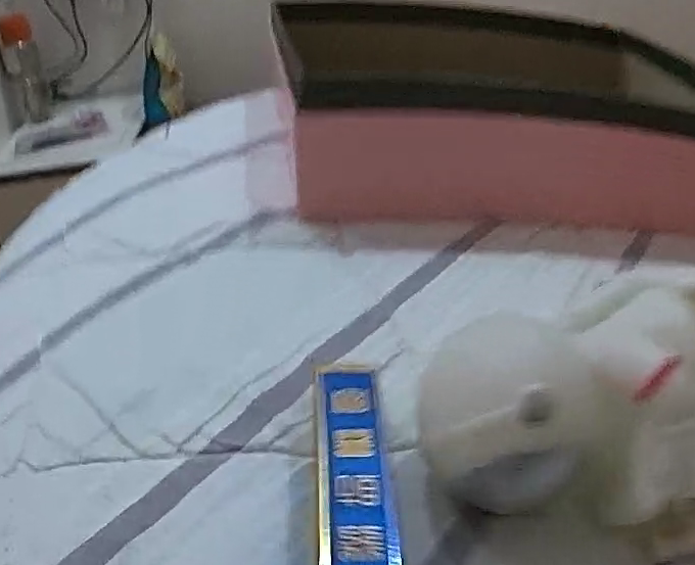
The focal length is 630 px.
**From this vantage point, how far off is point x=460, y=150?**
The camera is 23.8 cm from point x=460, y=150.

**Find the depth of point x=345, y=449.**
I'd say 12.5 cm.

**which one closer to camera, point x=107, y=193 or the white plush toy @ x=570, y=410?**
The white plush toy @ x=570, y=410.

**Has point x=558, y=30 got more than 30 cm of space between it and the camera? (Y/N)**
Y

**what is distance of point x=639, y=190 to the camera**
That's 25.4 cm.

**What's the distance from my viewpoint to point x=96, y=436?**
Roughly 14.1 cm.

